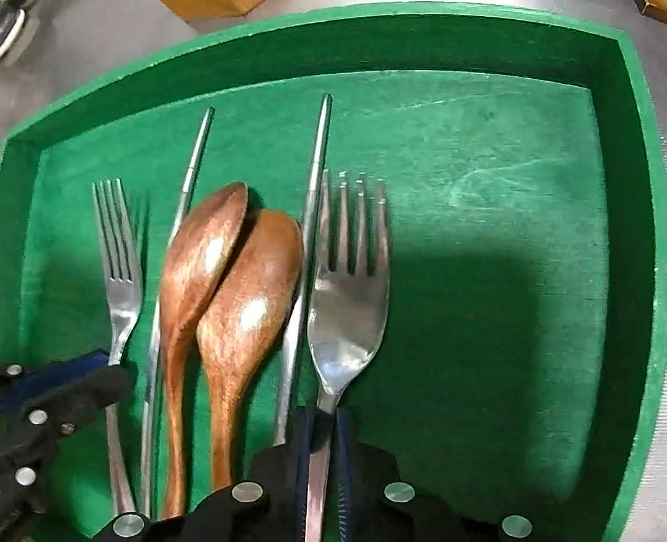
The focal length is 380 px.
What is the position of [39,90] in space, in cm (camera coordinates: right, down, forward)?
(-26.0, -17.9, 24.1)

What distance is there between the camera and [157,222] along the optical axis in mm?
163

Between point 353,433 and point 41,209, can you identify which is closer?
point 353,433

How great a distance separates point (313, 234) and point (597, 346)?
11.0 cm

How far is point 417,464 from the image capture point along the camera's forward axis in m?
0.121

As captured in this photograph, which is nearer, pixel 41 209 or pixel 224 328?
pixel 224 328

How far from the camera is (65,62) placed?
0.232 metres

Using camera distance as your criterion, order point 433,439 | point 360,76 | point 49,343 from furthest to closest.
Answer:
1. point 49,343
2. point 360,76
3. point 433,439

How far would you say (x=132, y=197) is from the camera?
170 millimetres

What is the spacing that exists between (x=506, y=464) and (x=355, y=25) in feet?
0.537

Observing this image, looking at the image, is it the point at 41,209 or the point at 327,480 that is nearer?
the point at 327,480

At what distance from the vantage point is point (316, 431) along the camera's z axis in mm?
122

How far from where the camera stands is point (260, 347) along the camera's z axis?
0.122 metres

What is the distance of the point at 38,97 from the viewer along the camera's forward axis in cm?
23.9

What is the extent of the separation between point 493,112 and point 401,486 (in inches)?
5.06

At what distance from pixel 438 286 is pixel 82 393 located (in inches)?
5.50

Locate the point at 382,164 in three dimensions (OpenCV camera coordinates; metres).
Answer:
(0.018, -0.039, 0.136)

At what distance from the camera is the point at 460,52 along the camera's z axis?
121 millimetres

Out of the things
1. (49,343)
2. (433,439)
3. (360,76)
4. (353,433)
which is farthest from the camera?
(49,343)

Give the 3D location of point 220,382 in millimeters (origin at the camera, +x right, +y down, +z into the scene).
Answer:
(-38, 37, 122)

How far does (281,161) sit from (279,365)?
0.079 metres

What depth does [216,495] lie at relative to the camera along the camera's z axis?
6.8cm

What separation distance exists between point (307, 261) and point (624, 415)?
0.117 meters
